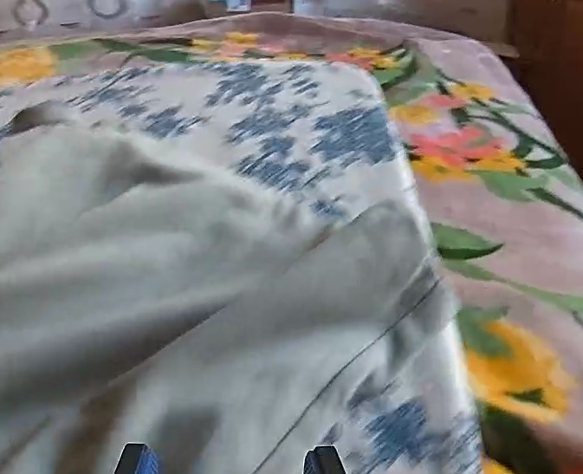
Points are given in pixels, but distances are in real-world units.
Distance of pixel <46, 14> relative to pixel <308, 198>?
208.4 cm
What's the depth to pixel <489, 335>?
50.6 cm
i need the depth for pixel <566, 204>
71.1 cm
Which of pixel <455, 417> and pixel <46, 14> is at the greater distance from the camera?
Pixel <46, 14>
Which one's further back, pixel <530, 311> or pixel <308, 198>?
Pixel <530, 311>
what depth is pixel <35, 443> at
13.6 cm
